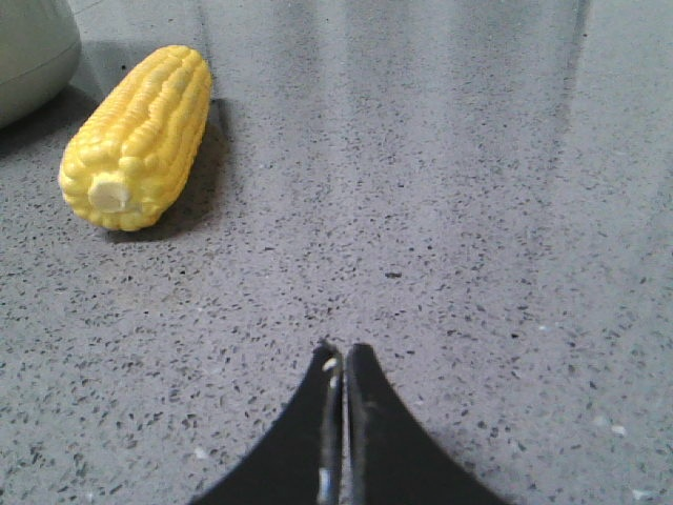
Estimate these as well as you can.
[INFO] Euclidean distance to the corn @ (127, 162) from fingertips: 13.7 centimeters
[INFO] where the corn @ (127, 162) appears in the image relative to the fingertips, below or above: above
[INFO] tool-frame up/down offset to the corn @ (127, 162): 2.8 centimeters up
